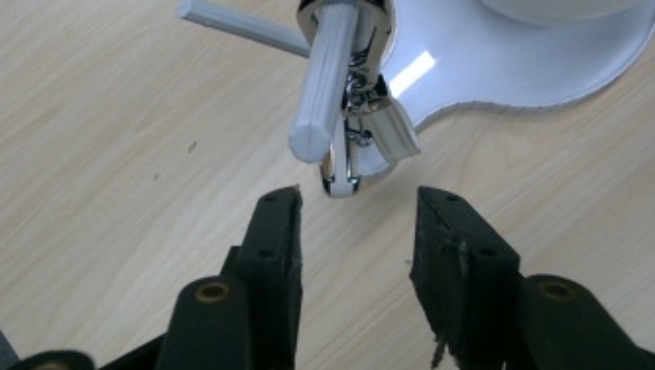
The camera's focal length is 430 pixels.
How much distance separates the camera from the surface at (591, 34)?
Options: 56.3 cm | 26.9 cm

26.9 cm

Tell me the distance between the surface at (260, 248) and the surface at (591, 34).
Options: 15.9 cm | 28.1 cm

28.1 cm

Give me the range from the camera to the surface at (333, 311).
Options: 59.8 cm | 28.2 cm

28.2 cm

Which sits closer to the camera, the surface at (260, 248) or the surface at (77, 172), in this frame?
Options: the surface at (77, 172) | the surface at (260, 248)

the surface at (260, 248)

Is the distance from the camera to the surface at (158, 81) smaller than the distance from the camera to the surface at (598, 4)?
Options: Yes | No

No

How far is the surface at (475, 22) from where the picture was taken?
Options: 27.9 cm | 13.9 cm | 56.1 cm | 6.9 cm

27.9 cm

